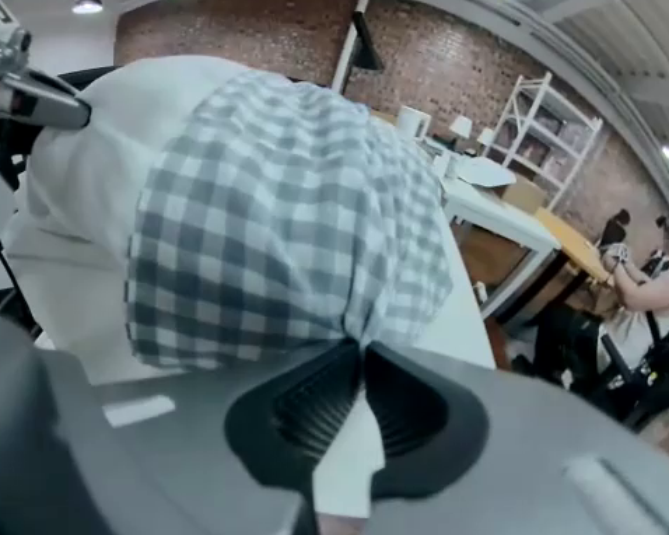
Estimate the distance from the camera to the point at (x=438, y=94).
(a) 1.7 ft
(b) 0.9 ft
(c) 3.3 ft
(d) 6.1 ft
(d)
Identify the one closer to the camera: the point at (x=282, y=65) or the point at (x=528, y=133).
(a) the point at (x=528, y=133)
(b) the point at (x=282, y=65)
(a)
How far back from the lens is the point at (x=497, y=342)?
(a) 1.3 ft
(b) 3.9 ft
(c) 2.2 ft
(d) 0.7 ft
(b)
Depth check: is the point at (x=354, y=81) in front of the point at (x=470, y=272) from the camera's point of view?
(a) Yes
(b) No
(b)
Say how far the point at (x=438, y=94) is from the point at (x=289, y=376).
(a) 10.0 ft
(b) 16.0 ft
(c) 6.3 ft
(a)
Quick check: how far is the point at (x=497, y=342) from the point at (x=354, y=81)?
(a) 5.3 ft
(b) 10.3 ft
(b)
